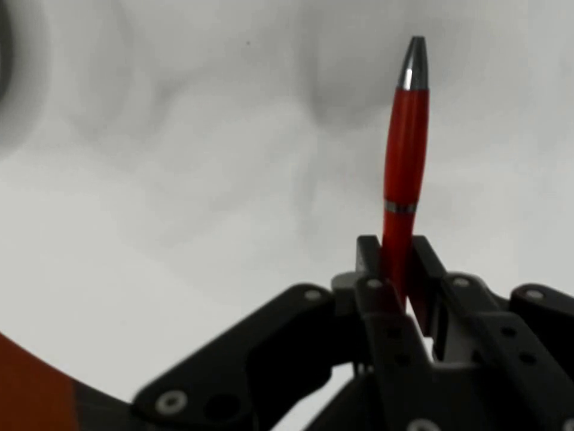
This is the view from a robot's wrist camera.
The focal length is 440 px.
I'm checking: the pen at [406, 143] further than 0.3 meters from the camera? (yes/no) No
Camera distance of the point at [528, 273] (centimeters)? 30.0 centimeters
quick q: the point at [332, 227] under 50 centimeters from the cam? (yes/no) Yes
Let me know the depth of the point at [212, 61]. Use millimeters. 263 millimeters
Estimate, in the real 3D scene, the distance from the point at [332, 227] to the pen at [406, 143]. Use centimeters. 16.9 centimeters
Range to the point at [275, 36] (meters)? 0.253 meters
